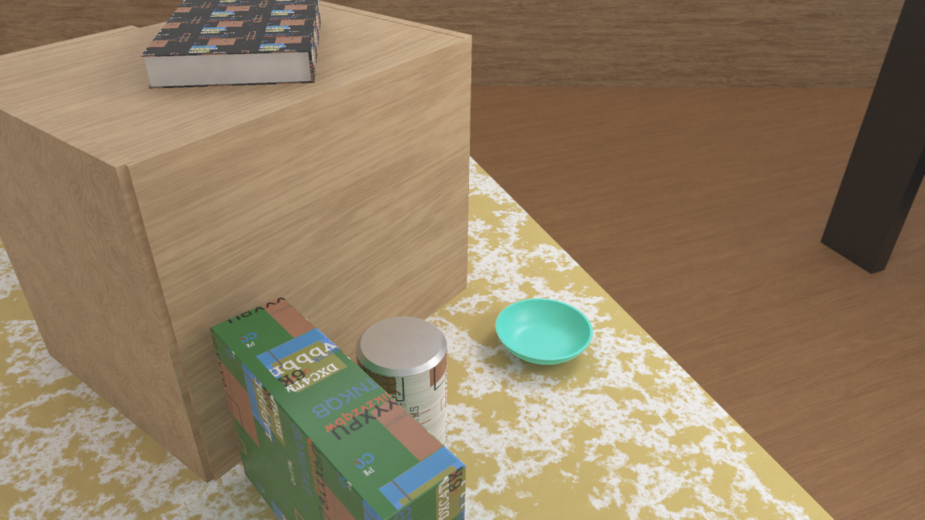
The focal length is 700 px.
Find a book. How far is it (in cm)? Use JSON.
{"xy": [235, 44], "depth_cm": 54.5}
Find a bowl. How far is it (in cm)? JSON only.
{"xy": [543, 331], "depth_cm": 74.6}
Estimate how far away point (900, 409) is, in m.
1.744
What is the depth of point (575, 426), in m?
0.639
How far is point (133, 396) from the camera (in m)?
0.601
